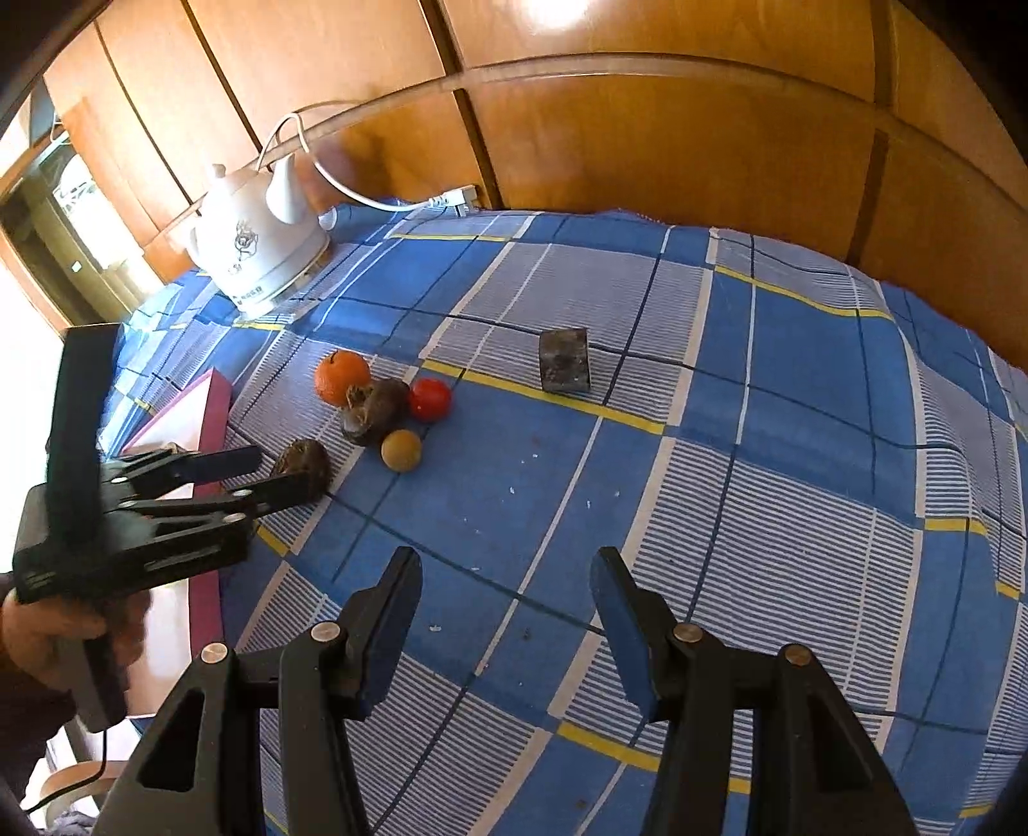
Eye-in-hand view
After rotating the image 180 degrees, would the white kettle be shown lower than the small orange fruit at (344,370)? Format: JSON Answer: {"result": "yes"}
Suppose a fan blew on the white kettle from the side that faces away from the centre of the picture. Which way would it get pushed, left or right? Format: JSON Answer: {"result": "right"}
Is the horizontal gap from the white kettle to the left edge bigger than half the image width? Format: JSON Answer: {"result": "no"}
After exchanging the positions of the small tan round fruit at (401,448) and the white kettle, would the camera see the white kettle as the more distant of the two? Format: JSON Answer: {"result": "no"}
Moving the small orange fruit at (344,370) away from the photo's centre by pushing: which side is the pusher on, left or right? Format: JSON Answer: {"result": "right"}
